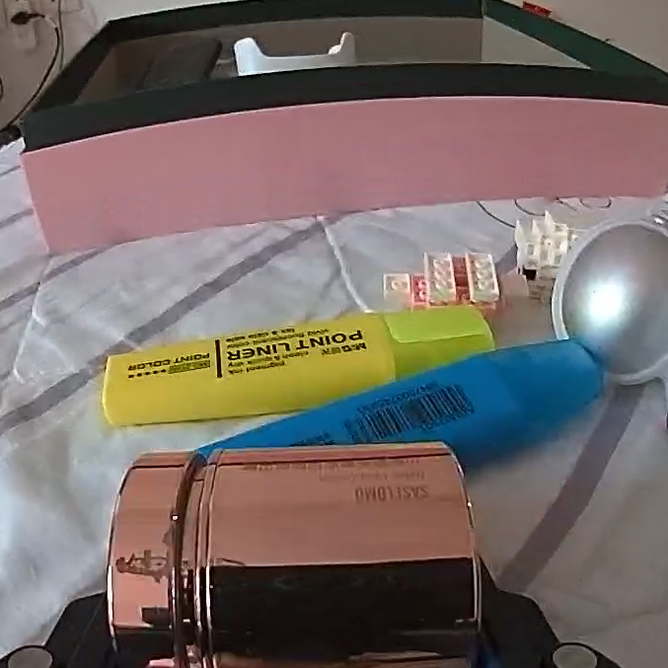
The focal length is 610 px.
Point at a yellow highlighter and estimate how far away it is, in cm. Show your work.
Pixel: (291, 365)
Endpoints: (101, 399), (493, 335)
Apparent size = √((493 - 101)² + (399 - 335)²) = 397 px
Physical size ≈ 10.2 cm
Distance = focal length × physical size / apparent size = 610 × 10.2 / 397 = 15.7 cm
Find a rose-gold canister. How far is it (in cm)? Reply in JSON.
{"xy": [296, 577], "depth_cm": 8.1}
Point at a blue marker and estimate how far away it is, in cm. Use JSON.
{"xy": [409, 409], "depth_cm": 13.3}
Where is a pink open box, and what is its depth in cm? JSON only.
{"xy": [350, 173], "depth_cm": 22.2}
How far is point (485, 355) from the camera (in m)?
0.143
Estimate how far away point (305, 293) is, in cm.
19.1
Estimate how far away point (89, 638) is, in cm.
8.2
